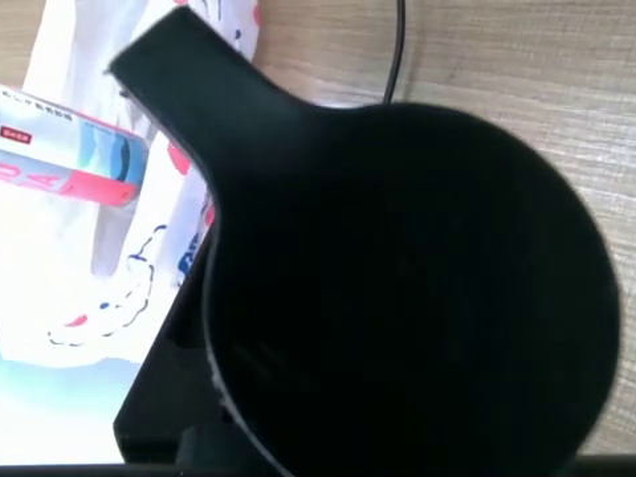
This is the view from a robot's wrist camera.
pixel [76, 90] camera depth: 34.1 cm
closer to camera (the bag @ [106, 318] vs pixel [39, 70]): the bag @ [106, 318]
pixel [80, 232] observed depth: 35.9 cm
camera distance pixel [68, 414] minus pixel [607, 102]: 114.9 cm
